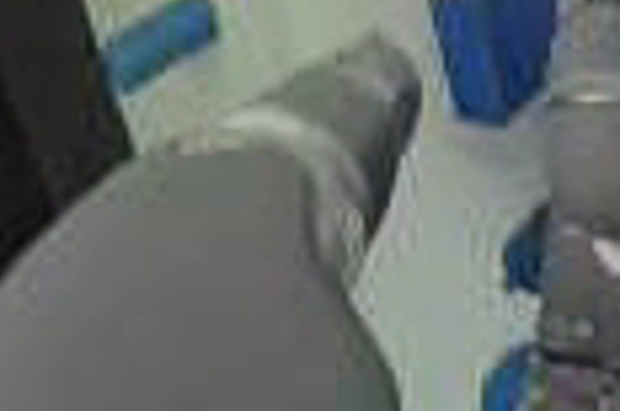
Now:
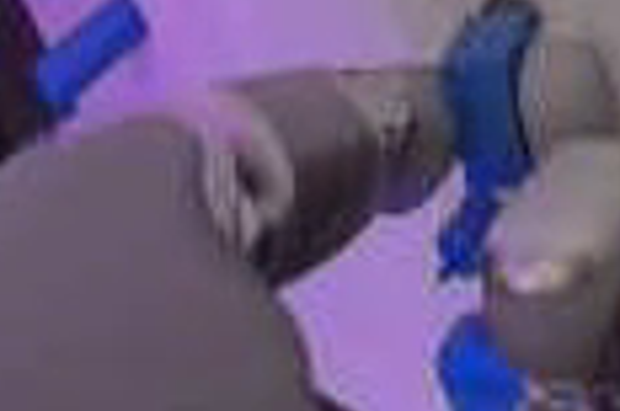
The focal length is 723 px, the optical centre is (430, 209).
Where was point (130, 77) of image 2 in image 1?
[192, 75]
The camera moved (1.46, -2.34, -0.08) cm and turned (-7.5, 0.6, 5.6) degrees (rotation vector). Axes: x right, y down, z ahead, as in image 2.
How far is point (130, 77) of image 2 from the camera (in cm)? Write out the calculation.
Same point in image 1: (192, 75)
Lens distortion: too large to triangulate
Depth ≈ 26.7 cm
